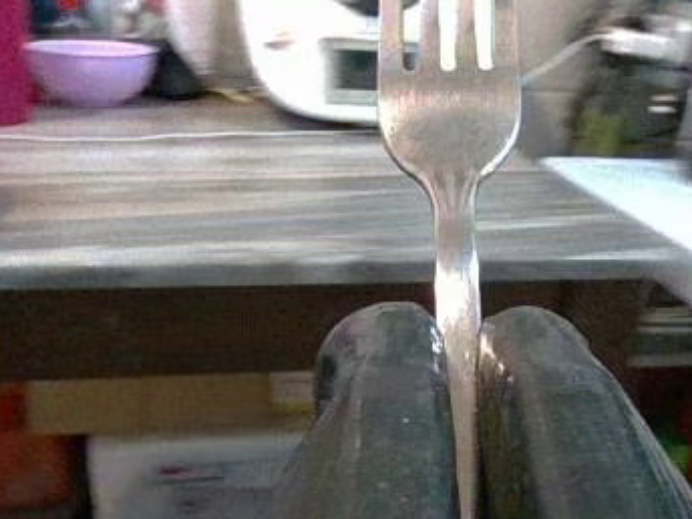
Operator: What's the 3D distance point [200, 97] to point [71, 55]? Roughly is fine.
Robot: Estimated: 17 cm.
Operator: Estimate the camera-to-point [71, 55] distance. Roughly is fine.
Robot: Close to 88 cm.
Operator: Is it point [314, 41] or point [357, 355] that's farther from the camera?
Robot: Point [314, 41], by depth.
